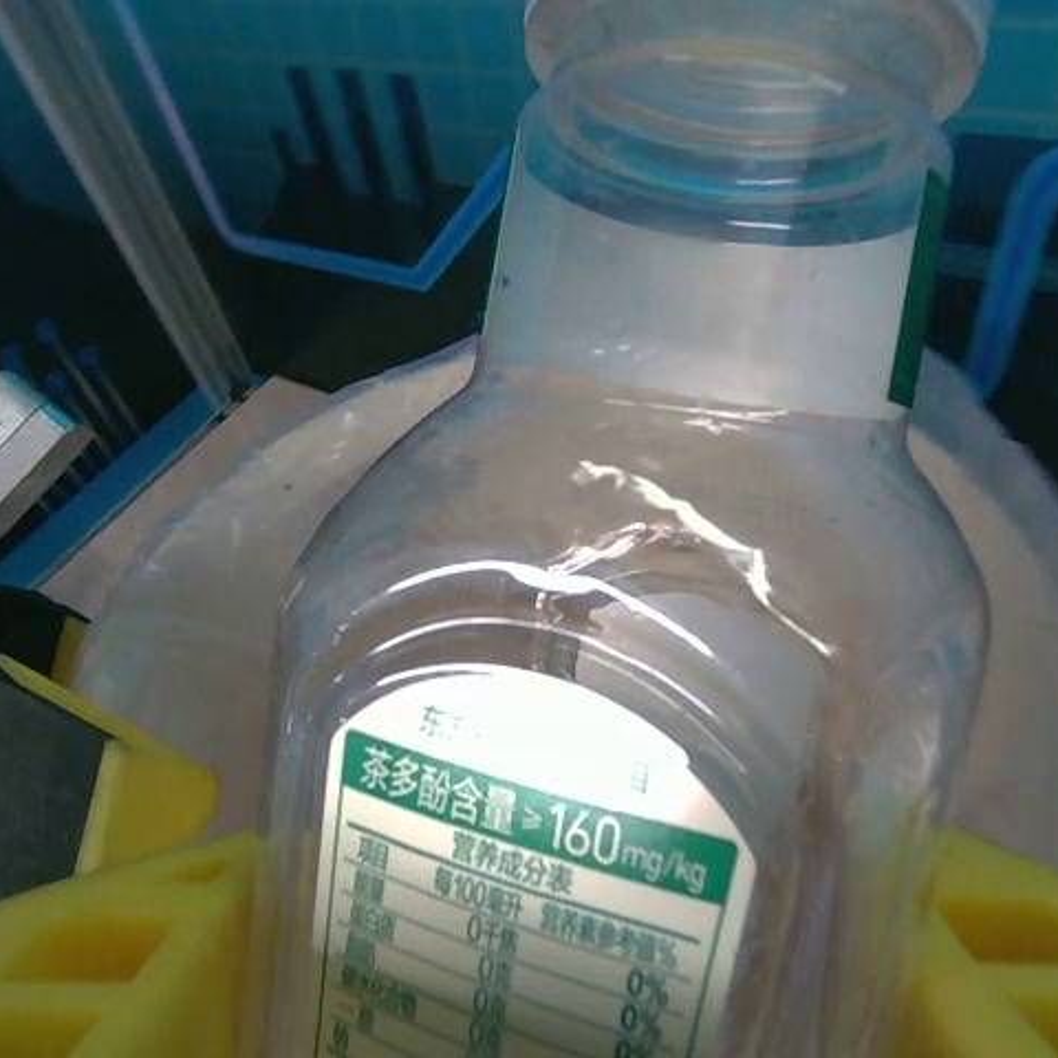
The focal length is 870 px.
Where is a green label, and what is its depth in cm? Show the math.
Location: (653, 854)
Edge pixels: (345, 779), (728, 891)
Apparent span = sqrt((728 - 345)**2 + (891 - 779)**2) = 399 px
Real span ~ 3.0 cm
Depth = focal length * real span / apparent span = 870 * 3.0 / 399 = 6.5 cm
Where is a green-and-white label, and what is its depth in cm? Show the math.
Location: (536, 880)
Edge pixels: (322, 861), (752, 861)
Apparent span = 752 - 322 = 430 px
Real span ~ 3.3 cm
Depth = focal length * real span / apparent span = 870 * 3.3 / 430 = 6.7 cm
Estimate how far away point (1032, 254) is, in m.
0.394
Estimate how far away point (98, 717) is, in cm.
19.7
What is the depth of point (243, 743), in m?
0.263
